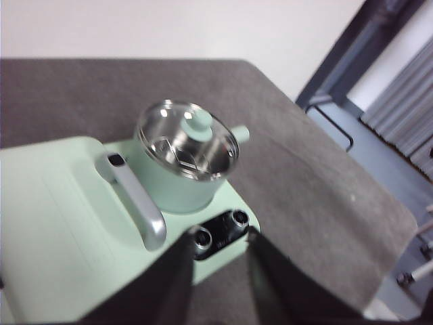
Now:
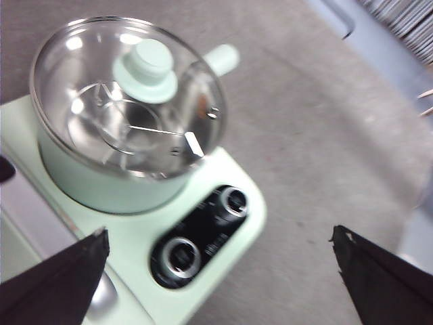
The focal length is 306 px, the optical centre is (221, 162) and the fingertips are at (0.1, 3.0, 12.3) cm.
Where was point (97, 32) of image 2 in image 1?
[174, 110]
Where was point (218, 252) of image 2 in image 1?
[224, 247]
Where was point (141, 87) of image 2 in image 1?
[194, 132]
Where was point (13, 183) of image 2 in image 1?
[124, 167]
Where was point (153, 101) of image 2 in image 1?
[198, 140]
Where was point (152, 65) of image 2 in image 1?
[202, 121]
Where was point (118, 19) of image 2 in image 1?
[186, 103]
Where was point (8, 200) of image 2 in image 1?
[121, 173]
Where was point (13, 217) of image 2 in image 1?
[124, 182]
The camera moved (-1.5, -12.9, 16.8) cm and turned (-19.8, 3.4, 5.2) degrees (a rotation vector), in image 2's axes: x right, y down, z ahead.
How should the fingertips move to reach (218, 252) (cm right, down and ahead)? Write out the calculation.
Match in image 1: (224, 247)
Lens distortion: small
Without the rotation = (224, 247) rotated by (19.8, -3.4, -5.2) degrees = (209, 139)
Parallax in y = 139 - 252 = -113 px
Pixels from centre = 139 - 162 = -23 px
Depth = (focal length * move down - pixels from centre * move ahead) / parallax = (306 * (-12.9) - (-23) * 16.8) / (-113) = (-3947.4 - (-386.4)) / (-113) = -3561 / (-113) = 31.5 cm
Right of the camera = (x - centre x) * depth / focal length = (218 - 221) * 31.5 / 306 = -0.3 cm
Down from the camera = (y - centre y) * depth / focal length = (252 - 162) * 31.5 / 306 = 9.3 cm
From the fingertips = (right, down, depth) - fingertips = (-0.3, 9.3, 31.5) - (0.1, 3.0, 12.3) = (-0.4, 6.3, 19.2) cm
Would the fingertips close on that exact spot? no
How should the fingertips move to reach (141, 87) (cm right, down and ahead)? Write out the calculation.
Match in image 1: (194, 132)
Lens distortion: small
Without the rotation = (194, 132) rotated by (19.8, -3.4, -5.2) degrees = (164, 20)
Parallax in y = 20 - 87 = -67 px
Pixels from centre = 20 - 162 = -142 px
Depth = (focal length * move down - pixels from centre * move ahead) / parallax = (306 * (-12.9) - (-142) * 16.8) / (-67) = (-3947.4 - (-2385.6)) / (-67) = -1561.8 / (-67) = 23.3 cm
Right of the camera = (x - centre x) * depth / focal length = (141 - 221) * 23.3 / 306 = -6.1 cm
Down from the camera = (y - centre y) * depth / focal length = (87 - 162) * 23.3 / 306 = -5.7 cm
From the fingertips = (right, down, depth) - fingertips = (-6.1, -5.7, 23.3) - (0.1, 3.0, 12.3) = (-6.2, -8.7, 11.0) cm
Would the fingertips close on that exact spot? no
